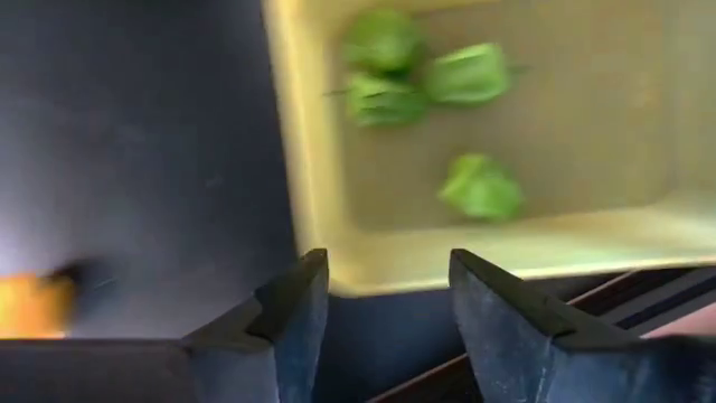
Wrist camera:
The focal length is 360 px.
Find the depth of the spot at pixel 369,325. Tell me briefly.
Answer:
Looks like 7.8 inches.
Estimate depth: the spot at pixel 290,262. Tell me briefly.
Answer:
About 7.7 inches.
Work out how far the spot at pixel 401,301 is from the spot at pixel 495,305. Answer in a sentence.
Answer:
That's roughly 4.9 inches.
